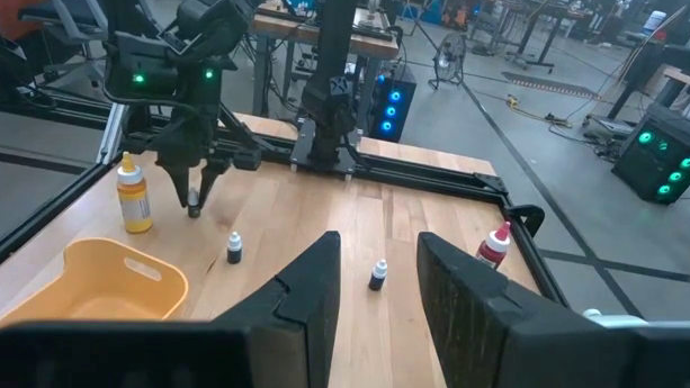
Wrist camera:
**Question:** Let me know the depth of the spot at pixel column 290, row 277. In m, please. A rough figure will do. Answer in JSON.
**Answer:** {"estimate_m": 0.08}

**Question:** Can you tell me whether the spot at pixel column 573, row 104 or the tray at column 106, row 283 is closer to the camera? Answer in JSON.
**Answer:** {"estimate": "tray at column 106, row 283"}

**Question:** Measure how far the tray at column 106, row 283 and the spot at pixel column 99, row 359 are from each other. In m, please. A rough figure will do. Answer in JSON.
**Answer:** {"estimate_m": 0.45}

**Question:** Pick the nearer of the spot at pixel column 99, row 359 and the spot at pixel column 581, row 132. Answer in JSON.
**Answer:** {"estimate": "spot at pixel column 99, row 359"}

